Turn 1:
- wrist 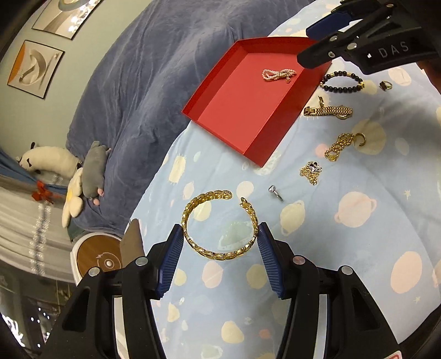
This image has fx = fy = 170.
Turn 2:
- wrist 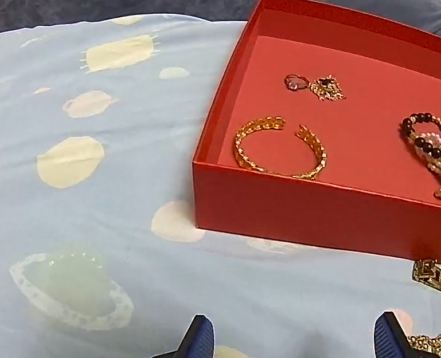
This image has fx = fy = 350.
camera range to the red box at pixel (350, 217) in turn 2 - 159 mm
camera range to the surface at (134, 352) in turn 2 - 142 mm
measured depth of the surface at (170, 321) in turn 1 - 271 mm
